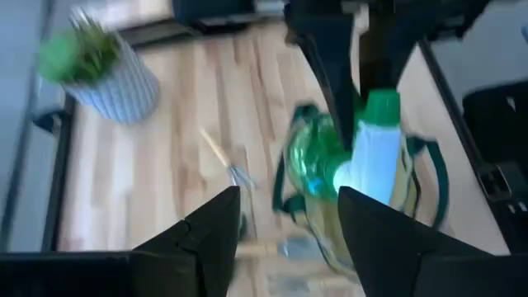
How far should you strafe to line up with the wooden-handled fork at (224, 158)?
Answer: left 0.086 m
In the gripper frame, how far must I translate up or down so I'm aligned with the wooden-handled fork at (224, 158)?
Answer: down 0.121 m
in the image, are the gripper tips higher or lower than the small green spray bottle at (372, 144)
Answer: lower
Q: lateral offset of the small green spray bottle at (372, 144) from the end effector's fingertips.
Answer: right 0.045 m
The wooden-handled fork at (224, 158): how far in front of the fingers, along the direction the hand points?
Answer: approx. 0.348 m
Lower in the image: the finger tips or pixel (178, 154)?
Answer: the finger tips
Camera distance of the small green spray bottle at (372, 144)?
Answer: approx. 0.138 m
